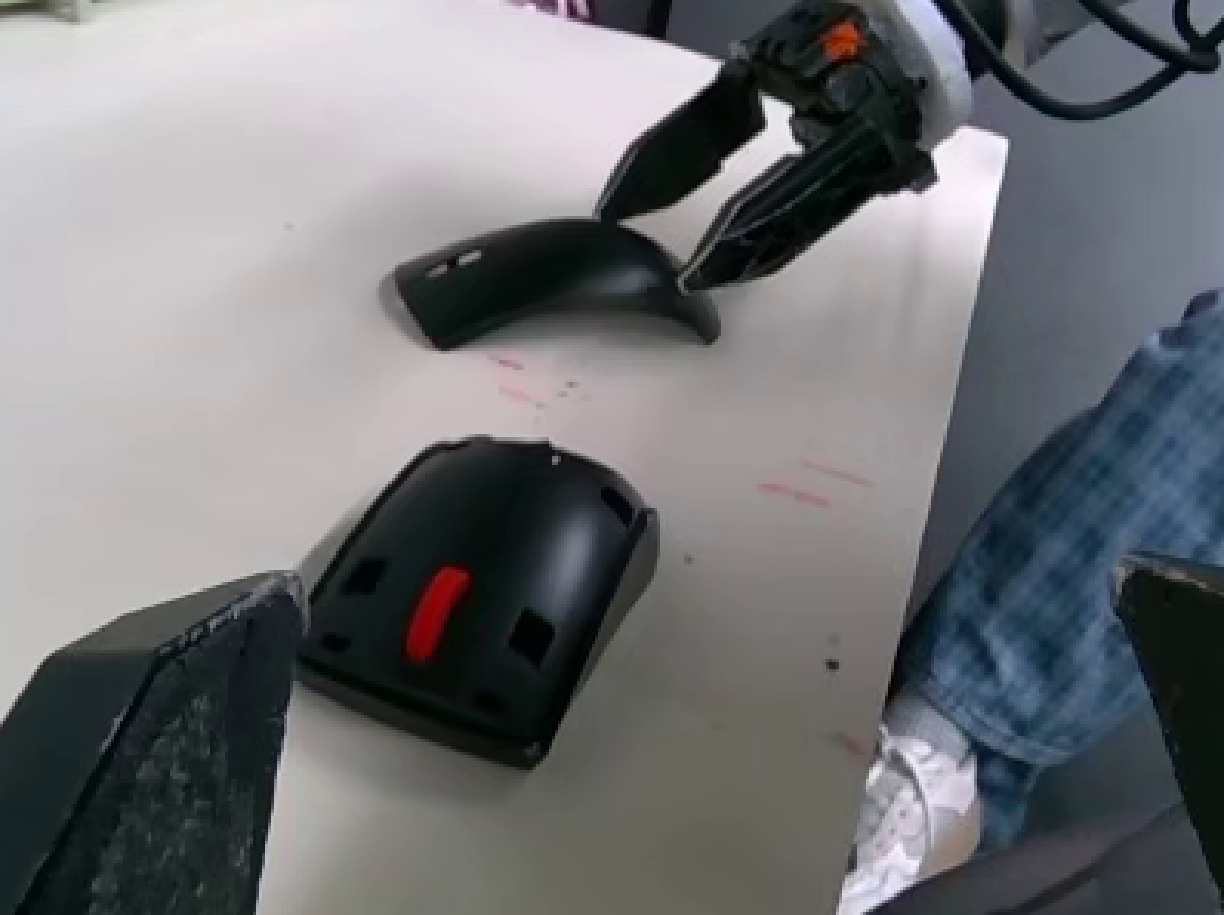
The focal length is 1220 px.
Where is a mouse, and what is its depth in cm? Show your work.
Pixel: (470, 599)
Edge pixels: (361, 519), (597, 660)
Size in pixels = sqrt((597 - 361)^2 + (660 - 519)^2) = 275 px
Actual size: about 5.7 cm
Depth = focal length * actual size / size in pixels = 1220 * 5.7 / 275 = 25.3 cm
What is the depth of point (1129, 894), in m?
0.399
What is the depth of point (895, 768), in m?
0.945
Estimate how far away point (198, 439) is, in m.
0.307
